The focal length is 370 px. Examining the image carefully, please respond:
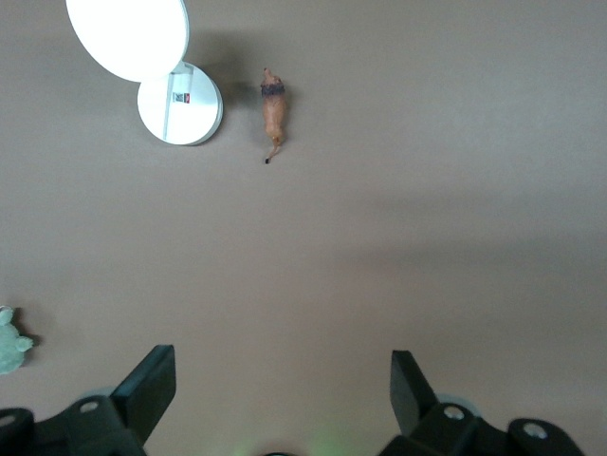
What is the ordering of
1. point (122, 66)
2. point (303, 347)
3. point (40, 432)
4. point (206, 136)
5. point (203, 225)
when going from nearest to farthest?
point (40, 432) < point (122, 66) < point (206, 136) < point (203, 225) < point (303, 347)

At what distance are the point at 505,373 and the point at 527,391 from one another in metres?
0.06

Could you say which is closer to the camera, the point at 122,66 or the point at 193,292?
the point at 122,66

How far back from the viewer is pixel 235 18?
54.4cm

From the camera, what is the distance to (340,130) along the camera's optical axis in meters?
0.58

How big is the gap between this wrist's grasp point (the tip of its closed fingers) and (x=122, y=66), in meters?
0.37

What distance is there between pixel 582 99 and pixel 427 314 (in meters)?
0.42

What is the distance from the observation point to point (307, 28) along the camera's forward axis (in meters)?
0.55

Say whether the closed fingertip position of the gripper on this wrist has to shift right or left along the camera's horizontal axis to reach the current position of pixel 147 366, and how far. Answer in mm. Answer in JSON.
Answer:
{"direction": "left", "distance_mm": 50}

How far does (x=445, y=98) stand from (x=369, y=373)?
1.589 ft

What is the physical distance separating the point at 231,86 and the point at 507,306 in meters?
0.59

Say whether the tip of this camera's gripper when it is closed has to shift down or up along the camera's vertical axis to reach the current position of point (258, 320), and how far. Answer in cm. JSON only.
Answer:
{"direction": "down", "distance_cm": 9.1}

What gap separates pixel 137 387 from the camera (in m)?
0.13

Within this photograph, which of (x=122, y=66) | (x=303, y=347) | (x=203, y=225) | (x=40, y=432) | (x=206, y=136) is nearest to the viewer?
(x=40, y=432)

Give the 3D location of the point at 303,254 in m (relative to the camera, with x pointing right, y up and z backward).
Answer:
(-0.004, -0.037, -0.616)

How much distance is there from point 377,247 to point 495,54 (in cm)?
34.9

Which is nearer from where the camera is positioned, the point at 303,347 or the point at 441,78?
the point at 441,78

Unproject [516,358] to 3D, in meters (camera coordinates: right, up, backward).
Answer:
(0.382, -0.230, -0.663)

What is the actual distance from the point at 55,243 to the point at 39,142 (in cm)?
16.2

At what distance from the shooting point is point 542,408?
26.96 inches

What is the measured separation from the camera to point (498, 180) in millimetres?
599

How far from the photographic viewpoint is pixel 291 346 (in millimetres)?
648

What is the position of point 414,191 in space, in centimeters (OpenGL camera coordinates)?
(17.7, 6.6, -59.9)

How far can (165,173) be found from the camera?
0.58m

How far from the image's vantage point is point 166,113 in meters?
0.54

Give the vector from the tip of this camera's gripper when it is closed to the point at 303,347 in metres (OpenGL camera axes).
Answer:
(0.004, -0.141, -0.485)
